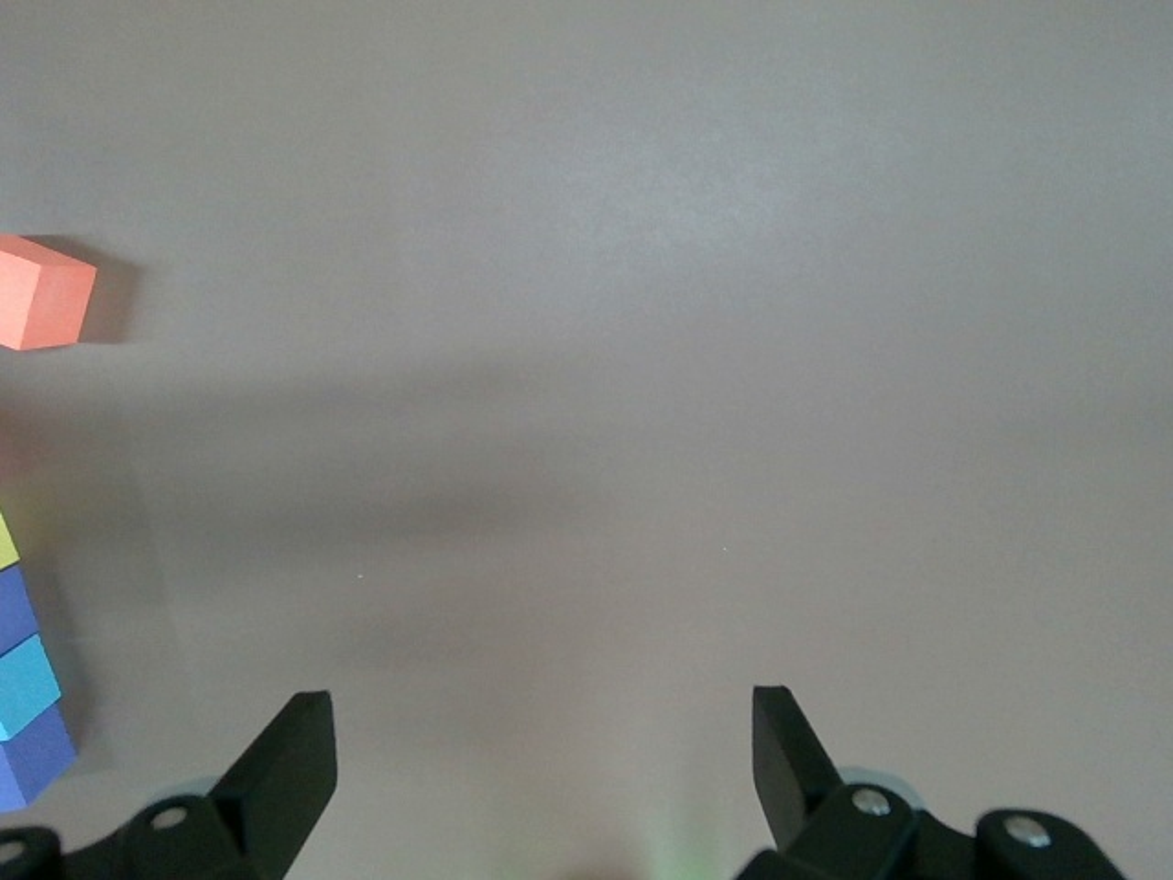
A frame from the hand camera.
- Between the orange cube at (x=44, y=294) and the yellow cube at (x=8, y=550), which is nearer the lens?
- the orange cube
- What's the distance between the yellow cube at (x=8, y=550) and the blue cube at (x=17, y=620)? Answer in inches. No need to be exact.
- roughly 2in
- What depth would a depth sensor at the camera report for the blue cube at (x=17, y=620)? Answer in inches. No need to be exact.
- roughly 22in
